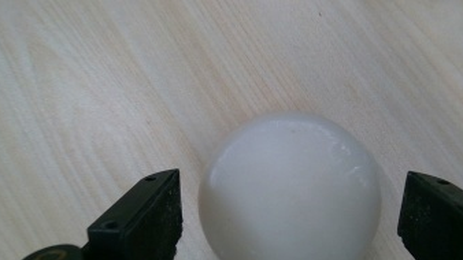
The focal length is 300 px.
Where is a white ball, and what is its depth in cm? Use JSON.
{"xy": [291, 195], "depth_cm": 10.0}
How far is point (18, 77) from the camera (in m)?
0.138
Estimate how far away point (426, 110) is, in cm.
13.7
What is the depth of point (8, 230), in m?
0.137
